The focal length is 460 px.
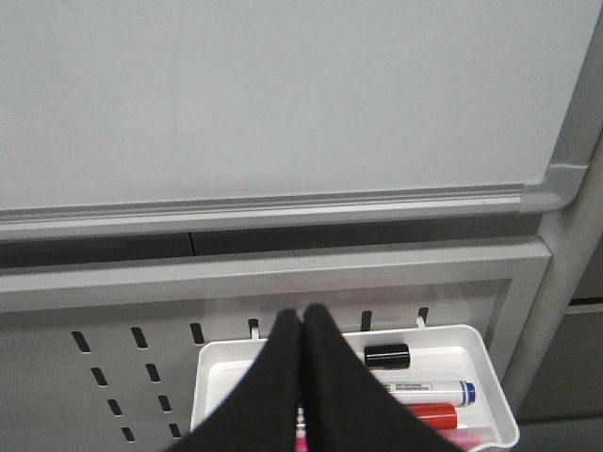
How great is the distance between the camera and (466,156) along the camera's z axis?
26.4cm

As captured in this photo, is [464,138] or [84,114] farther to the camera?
[464,138]

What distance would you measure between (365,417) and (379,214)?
0.193 metres

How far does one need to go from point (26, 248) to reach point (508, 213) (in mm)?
284

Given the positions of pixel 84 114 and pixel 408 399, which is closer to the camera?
pixel 84 114

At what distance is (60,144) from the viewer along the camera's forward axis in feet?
0.775

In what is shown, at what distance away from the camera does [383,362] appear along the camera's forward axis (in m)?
0.326

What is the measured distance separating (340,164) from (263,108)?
54 millimetres

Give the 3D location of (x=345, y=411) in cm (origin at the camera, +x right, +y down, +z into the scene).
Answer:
(0.6, 3.0, 7.1)

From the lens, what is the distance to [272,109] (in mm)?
236

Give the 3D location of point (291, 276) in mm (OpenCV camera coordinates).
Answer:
(-8, 37, 285)

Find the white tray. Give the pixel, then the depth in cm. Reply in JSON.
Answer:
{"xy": [495, 395], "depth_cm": 30.0}

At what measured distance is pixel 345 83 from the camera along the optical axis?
23.1 cm

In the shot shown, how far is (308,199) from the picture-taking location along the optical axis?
26.4 cm

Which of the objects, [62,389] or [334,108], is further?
[62,389]

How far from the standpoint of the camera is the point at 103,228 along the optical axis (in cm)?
25.4

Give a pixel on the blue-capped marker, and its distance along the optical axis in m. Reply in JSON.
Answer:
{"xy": [424, 388], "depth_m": 0.306}

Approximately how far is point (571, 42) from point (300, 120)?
13.8cm

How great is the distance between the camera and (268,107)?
0.235m
